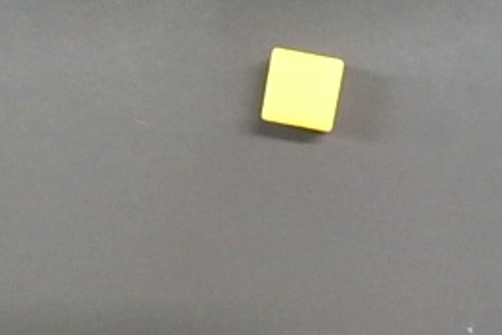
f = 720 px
8.8 cm of clearance, enough for the block @ (303,82)? True or false? True
Camera-to-block @ (303,82) range? Answer in cm. That's 50 cm.
